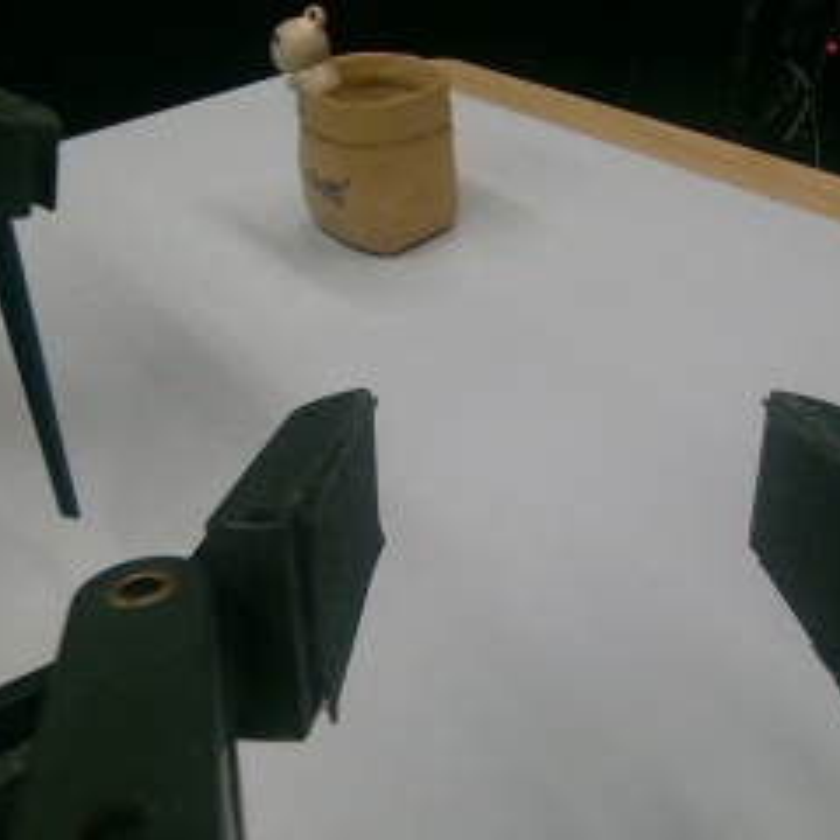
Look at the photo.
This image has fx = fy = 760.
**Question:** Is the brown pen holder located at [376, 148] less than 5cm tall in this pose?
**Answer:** no

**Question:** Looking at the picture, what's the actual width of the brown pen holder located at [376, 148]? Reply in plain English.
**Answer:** Looks like 7.4cm.

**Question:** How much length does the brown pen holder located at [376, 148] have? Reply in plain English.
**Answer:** It's 10.7cm long.

